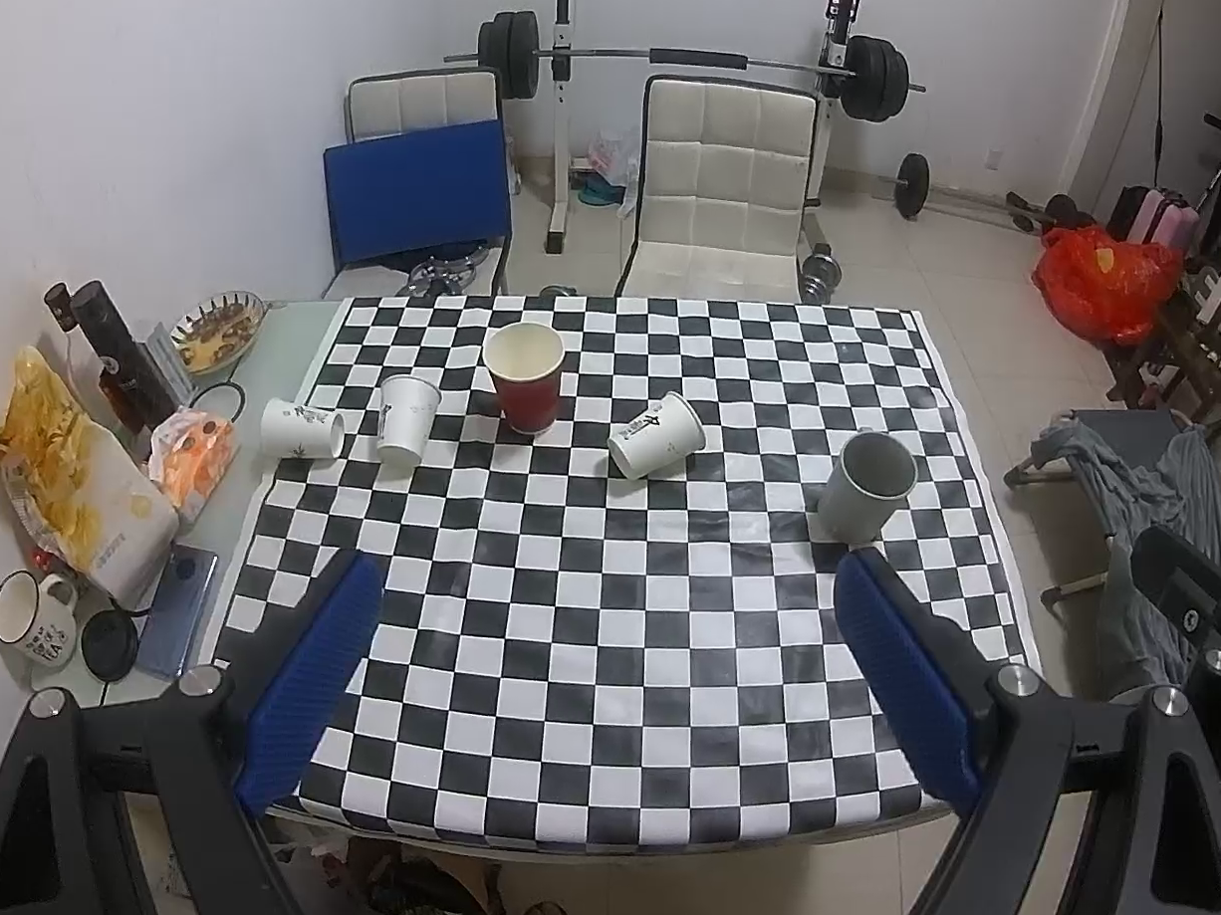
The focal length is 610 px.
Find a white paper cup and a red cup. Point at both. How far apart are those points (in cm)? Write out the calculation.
White paper cup: pixel (668, 430), depth ≈ 63.1 cm
Red cup: pixel (525, 354), depth ≈ 64.0 cm
Offset across the image ≈ 16.9 cm
Depth offset = 64.0 - 63.1 = 0.9 cm
Distance = √(offset across the image² + depth offset²) = √(16.9² + 0.9²) = 16.9 cm
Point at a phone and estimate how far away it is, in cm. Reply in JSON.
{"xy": [187, 574], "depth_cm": 54.3}
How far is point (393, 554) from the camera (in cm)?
58.9
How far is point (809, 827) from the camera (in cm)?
40.3
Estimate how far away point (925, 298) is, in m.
2.023
